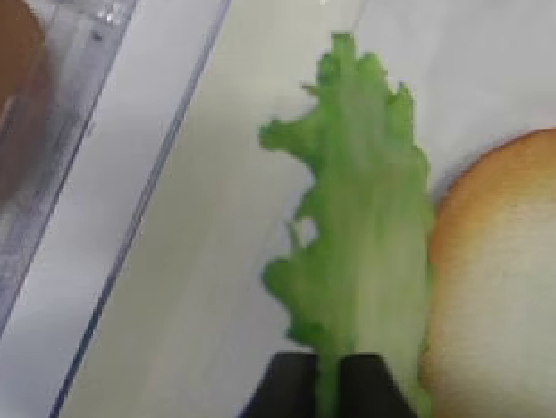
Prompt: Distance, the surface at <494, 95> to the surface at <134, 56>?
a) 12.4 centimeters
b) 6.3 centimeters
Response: a

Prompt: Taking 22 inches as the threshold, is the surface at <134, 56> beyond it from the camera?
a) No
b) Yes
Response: a

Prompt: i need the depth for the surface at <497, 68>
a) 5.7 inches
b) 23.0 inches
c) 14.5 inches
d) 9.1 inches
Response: d

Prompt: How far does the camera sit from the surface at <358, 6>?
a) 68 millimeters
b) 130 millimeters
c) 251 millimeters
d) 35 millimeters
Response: c

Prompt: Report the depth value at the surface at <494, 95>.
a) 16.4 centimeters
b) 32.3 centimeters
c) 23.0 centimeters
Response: c

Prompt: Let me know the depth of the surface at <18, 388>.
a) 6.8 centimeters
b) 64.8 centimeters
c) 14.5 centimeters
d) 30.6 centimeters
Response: d

